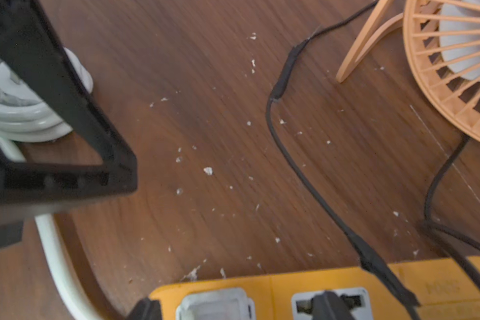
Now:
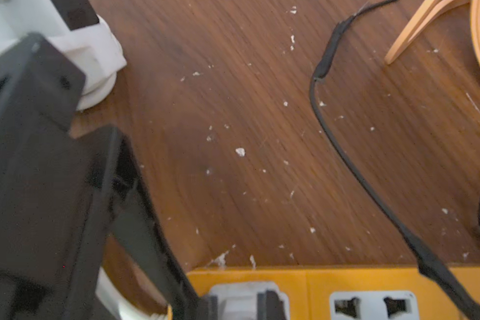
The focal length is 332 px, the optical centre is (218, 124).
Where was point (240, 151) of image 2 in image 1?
[208, 170]
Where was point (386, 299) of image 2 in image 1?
[343, 296]
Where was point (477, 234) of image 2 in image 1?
[424, 232]
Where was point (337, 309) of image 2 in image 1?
[299, 310]
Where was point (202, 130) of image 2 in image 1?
[172, 152]
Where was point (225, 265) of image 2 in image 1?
[196, 279]
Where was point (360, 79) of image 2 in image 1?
[315, 96]
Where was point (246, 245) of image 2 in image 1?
[216, 259]
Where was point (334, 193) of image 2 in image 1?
[296, 204]
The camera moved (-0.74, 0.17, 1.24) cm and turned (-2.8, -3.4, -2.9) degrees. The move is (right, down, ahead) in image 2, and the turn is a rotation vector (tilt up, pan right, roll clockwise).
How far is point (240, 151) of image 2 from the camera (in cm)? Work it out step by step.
In image 1: (208, 170)
Lens distortion: small
With the camera's turn undone = (208, 170) rotated by (2.8, 3.4, 2.9) degrees = (226, 153)
Parallax in x = 226 - 240 = -14 px
Pixels from centre = 226 - 218 = 8 px
Depth = (focal length * move right - pixels from centre * move ahead) / parallax = (332 * (-0.74) - 8 * 1.24) / (-14) = (-245.68 - 9.92) / (-14) = -255.6 / (-14) = 18.3 cm
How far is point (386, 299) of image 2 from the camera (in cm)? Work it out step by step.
In image 1: (343, 296)
Lens distortion: small, but non-square pixels can throw off triangulation
Estimated depth ≈ 12.6 cm
